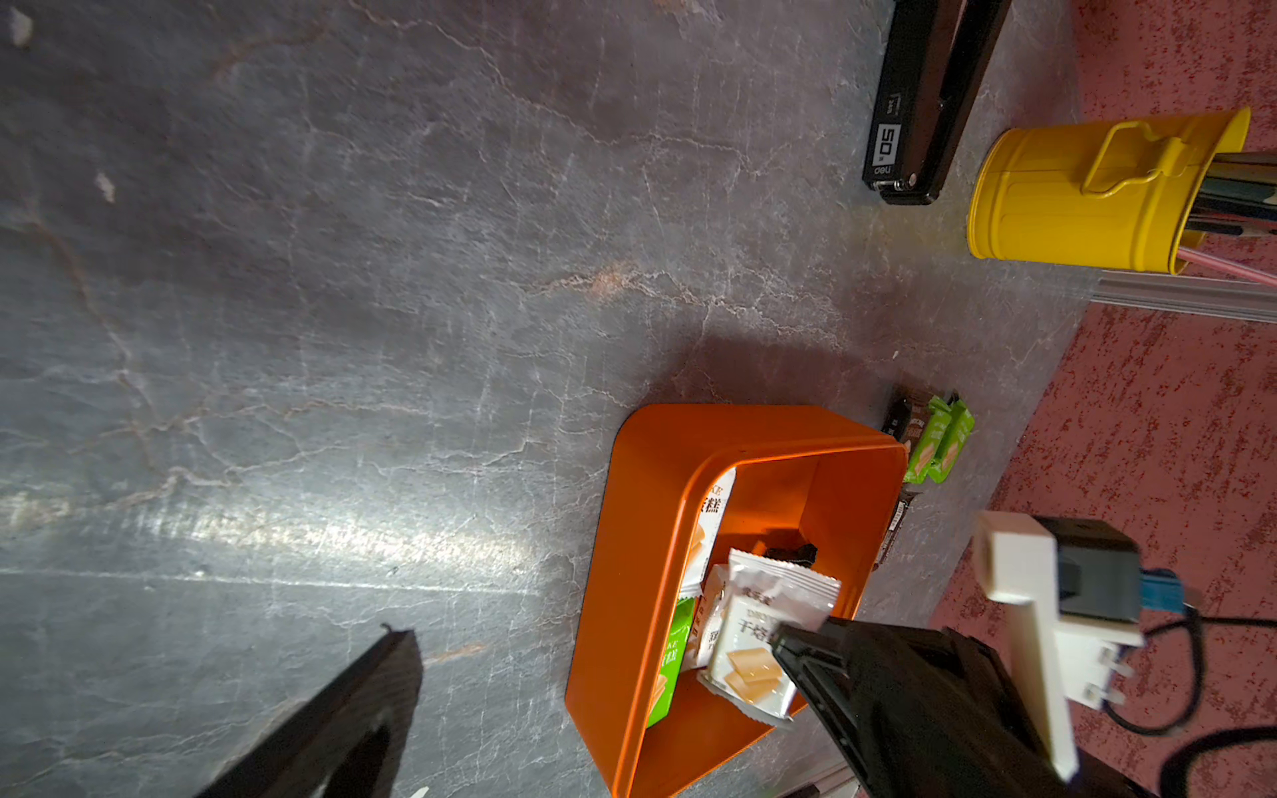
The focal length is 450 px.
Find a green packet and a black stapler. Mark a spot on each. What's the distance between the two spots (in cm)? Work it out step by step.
Green packet: at (942, 413), depth ≈ 41.0 cm
Black stapler: at (942, 37), depth ≈ 22.8 cm
Difference across the image ≈ 22.4 cm
Depth difference = 41.0 - 22.8 = 18.2 cm
Distance = √(difference across the image² + depth difference²) = √(22.4² + 18.2²) = 28.9 cm
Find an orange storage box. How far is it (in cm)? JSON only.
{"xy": [835, 469], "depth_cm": 31.8}
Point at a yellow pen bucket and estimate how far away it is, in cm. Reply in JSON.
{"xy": [1084, 192], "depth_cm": 28.6}
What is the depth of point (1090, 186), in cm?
28.6
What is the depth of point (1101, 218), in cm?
28.7
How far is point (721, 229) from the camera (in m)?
0.216
